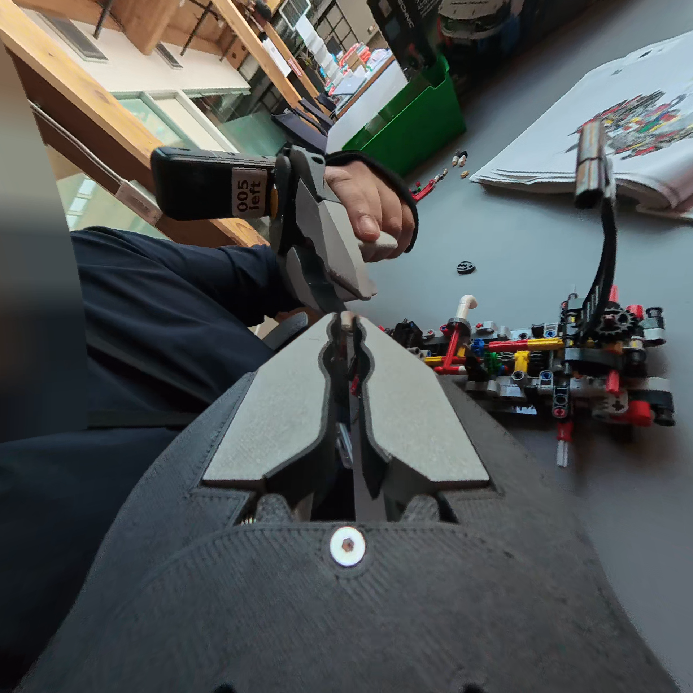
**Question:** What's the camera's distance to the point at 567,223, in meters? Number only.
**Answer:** 0.274

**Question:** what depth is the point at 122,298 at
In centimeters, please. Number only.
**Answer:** 31.9

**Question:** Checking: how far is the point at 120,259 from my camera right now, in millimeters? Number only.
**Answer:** 344

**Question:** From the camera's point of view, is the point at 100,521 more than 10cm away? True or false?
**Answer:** true

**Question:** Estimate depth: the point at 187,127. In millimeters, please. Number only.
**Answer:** 4153

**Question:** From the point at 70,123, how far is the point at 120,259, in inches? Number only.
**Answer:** 31.9

